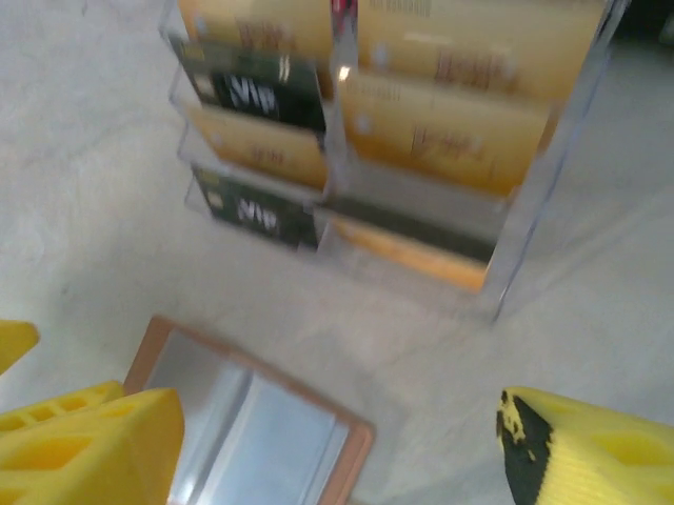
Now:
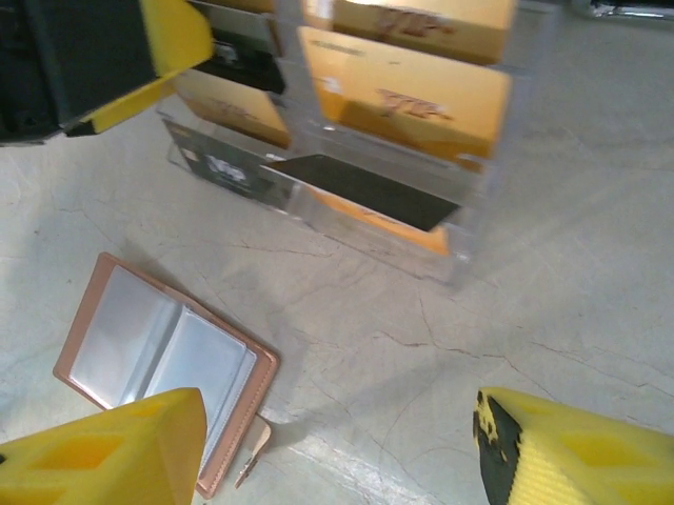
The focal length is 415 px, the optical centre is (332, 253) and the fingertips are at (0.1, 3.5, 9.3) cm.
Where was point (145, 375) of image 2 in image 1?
[208, 456]
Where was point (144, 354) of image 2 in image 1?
[207, 430]
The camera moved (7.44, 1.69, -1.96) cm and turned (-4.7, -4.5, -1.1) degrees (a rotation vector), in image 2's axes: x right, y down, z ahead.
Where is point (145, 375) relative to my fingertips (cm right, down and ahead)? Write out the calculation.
Same point in image 1: (208, 456)
Lens distortion: small
Without the rotation = (208, 456) rotated by (4.7, 4.5, 1.1) degrees = (243, 410)
Shift in x = 243 - 145 = 98 px
Pixels from centre = 243 - 332 = -89 px
Depth = (focal length * move right - pixels from centre * move ahead) / shift = (415 * 7.44 - (-89) * (-1.96)) / 98 = (3087.6 - 174.44) / 98 = 2913.16 / 98 = 29.7 cm
Right of the camera = (x - centre x) * depth / focal length = (145 - 332) * 29.7 / 415 = -13.4 cm
Down from the camera = (y - centre y) * depth / focal length = (375 - 253) * 29.7 / 415 = 8.7 cm
From the fingertips = (right, down, depth) - fingertips = (-13.4, 8.7, 29.7) - (0.1, 3.5, 9.3) = (-13.5, 5.2, 20.4) cm
If I closed now, would that point be between the fingertips? no
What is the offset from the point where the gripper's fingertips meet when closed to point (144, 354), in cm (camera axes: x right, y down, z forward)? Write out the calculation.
Same point in image 1: (207, 430)
Lens distortion: small
Without the rotation = (207, 430) rotated by (4.7, 4.5, 1.1) degrees = (242, 386)
Shift in x = 242 - 144 = 98 px
Pixels from centre = 242 - 332 = -90 px
Depth = (focal length * move right - pixels from centre * move ahead) / shift = (415 * 7.44 - (-90) * (-1.96)) / 98 = (3087.6 - 176.4) / 98 = 2911.2 / 98 = 29.7 cm
Right of the camera = (x - centre x) * depth / focal length = (144 - 332) * 29.7 / 415 = -13.5 cm
Down from the camera = (y - centre y) * depth / focal length = (354 - 253) * 29.7 / 415 = 7.2 cm
From the fingertips = (right, down, depth) - fingertips = (-13.5, 7.2, 29.7) - (0.1, 3.5, 9.3) = (-13.6, 3.7, 20.4) cm
If I closed now, would that point be between the fingertips? no
